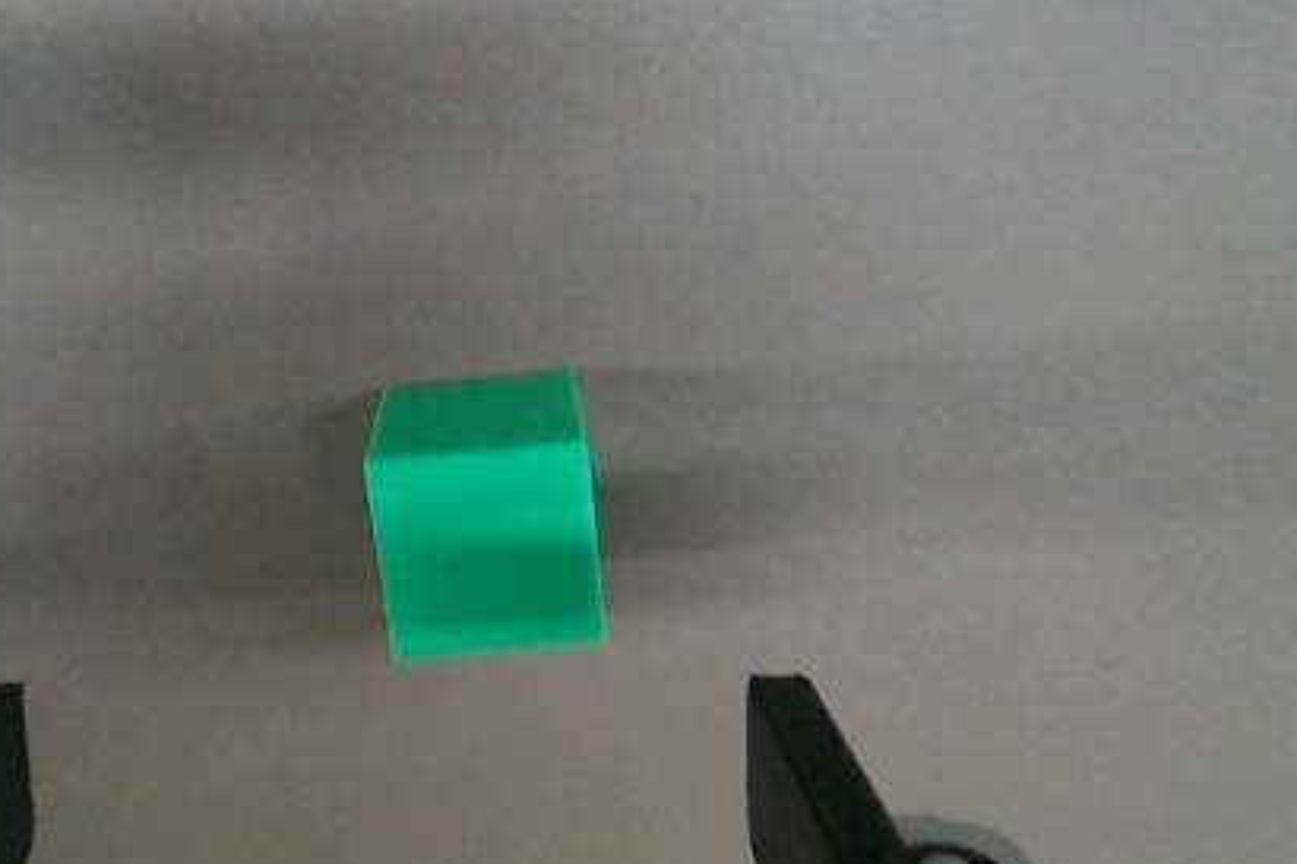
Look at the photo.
Determine the physical width of the green cube. Answer: 3.6 cm
